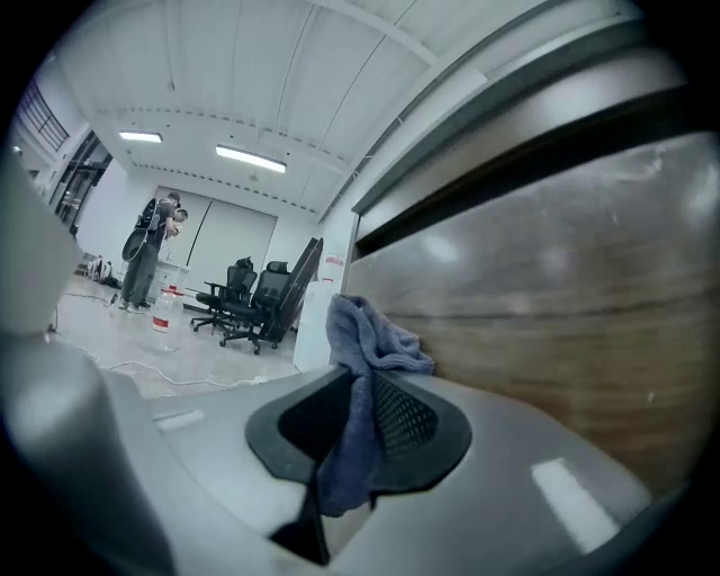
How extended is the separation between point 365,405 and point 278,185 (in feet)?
12.007

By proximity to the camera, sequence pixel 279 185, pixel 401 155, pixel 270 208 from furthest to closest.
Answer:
pixel 270 208
pixel 279 185
pixel 401 155

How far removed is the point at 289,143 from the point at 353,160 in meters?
0.919

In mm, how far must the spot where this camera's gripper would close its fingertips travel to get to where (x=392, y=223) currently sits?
130

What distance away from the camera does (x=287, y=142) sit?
1736mm

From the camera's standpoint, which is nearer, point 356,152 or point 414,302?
point 414,302

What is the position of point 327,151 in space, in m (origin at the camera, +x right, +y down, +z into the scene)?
(-0.540, -1.936, 1.990)

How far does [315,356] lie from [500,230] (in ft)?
4.695

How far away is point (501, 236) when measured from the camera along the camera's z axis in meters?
0.065

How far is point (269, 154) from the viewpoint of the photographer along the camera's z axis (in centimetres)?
197.1

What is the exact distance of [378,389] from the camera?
3.65 inches

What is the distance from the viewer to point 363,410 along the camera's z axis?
93 mm

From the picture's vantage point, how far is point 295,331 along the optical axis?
3155 mm

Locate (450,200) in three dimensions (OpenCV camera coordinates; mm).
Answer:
(59, -60, 102)

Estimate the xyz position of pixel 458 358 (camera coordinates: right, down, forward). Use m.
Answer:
(0.044, 0.034, 0.071)

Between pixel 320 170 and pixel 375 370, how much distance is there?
2998 mm

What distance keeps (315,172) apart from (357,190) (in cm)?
96.4

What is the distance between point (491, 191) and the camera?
76mm

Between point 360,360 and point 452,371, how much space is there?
0.054 meters

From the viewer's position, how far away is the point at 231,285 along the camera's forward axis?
203.6 cm

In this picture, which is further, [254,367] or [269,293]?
[269,293]

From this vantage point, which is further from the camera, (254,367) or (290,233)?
(290,233)

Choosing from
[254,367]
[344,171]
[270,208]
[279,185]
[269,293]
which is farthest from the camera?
[270,208]

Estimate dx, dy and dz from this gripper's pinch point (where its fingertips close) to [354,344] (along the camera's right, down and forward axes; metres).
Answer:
(0.000, -0.016, -0.003)

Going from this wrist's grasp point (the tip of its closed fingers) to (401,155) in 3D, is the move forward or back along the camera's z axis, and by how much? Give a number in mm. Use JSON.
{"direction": "forward", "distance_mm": 31}

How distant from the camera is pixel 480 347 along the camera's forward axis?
6.4 cm

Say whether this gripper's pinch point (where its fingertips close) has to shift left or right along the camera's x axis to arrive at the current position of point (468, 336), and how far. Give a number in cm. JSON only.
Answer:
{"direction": "right", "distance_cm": 5.5}
